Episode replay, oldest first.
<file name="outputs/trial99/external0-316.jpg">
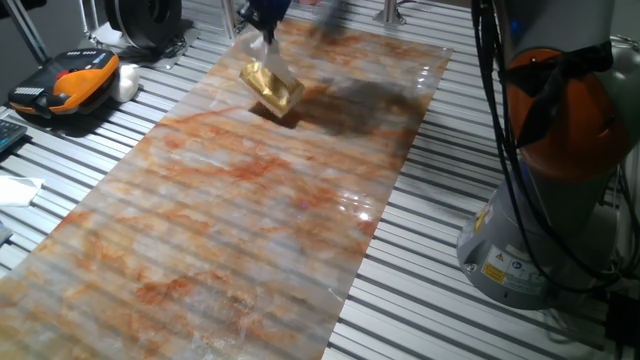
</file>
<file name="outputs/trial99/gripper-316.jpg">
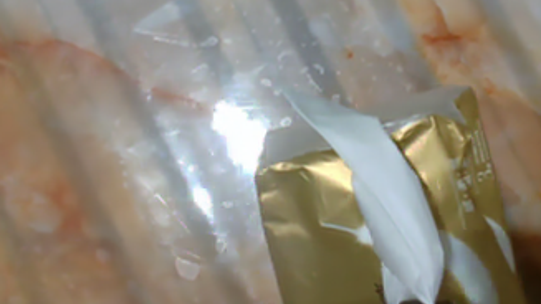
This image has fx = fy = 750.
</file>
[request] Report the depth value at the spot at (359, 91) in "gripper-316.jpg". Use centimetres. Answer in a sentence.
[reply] Along the camera's viewing axis, the spot at (359, 91) in "gripper-316.jpg" is 37.7cm out.
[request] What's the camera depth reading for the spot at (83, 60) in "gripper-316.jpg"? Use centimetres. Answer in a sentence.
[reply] The distance between the lens and the spot at (83, 60) in "gripper-316.jpg" is 39.1cm.
